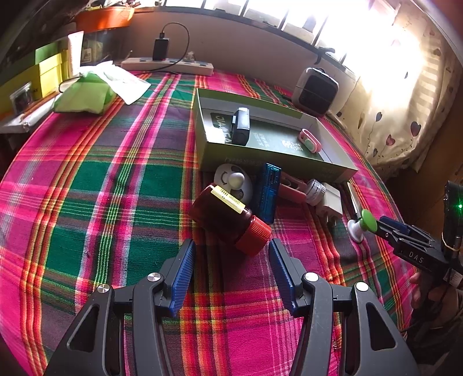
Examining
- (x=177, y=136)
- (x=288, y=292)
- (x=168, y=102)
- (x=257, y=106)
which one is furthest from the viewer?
(x=257, y=106)

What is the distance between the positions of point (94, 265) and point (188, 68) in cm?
47.4

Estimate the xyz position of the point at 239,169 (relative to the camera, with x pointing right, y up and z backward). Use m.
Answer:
(0.008, 0.026, -0.164)

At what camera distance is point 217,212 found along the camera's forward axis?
118 millimetres

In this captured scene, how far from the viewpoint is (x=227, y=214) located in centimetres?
11.8

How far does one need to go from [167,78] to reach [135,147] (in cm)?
27.0

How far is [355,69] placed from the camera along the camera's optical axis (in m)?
0.464

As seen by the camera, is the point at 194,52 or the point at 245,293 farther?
the point at 194,52

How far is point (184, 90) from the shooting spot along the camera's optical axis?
11.33 inches

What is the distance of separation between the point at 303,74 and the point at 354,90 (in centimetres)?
32.8

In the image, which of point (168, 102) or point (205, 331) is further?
point (168, 102)

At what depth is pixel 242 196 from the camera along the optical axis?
0.497ft

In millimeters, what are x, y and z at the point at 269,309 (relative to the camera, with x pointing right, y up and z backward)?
(29, -85, -112)

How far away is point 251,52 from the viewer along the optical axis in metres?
0.466

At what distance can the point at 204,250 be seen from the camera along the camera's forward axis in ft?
0.422

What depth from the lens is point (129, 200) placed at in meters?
0.133

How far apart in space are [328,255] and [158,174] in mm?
188
